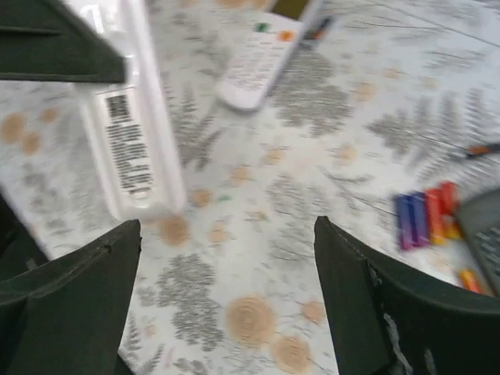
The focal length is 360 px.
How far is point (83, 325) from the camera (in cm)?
9.3
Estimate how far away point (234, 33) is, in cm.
36.8
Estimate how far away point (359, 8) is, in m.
0.33
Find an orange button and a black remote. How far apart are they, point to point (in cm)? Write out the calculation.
Orange button: at (286, 35), depth ≈ 32.4 cm
Black remote: at (492, 219), depth ≈ 24.4 cm
Gap across the image ≈ 20.2 cm
Depth gap = 32.4 - 24.4 = 8.0 cm
Straight-line distance = √(gap across the image² + depth gap²) = √(20.2² + 8.0²) = 21.7 cm
